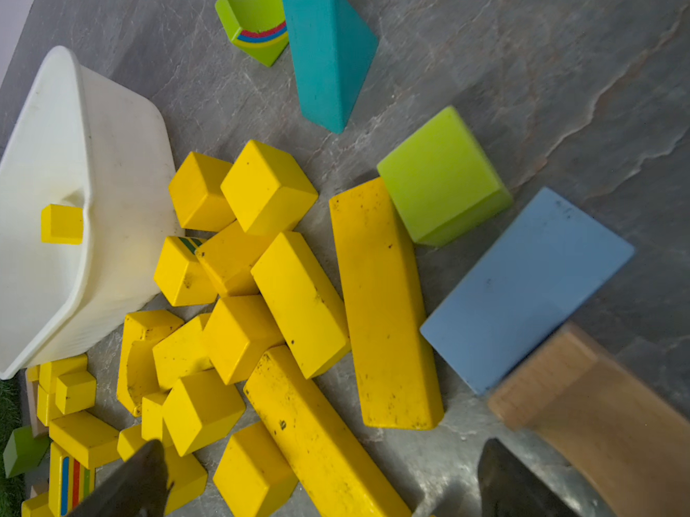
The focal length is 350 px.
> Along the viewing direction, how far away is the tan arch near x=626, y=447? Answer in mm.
102 mm
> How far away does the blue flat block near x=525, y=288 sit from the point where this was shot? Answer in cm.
11.3 cm
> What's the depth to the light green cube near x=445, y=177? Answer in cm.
11.3 cm
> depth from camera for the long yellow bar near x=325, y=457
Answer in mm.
152 mm
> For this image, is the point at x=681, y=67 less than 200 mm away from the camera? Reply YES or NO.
YES
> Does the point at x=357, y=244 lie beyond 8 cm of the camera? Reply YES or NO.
YES
